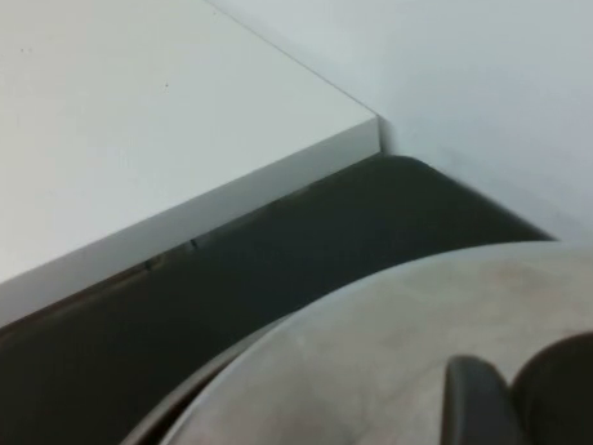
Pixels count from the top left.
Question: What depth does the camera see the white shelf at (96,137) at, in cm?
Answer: About 64.0 cm.

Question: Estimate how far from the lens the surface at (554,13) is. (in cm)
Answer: Maybe 42.5 cm.

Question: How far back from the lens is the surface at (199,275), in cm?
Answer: Depth: 48.7 cm.

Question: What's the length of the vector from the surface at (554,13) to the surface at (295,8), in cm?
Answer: That's roughly 29.1 cm.

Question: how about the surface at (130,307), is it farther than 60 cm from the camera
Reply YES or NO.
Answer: NO

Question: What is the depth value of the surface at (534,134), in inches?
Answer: It's 18.8 in away.

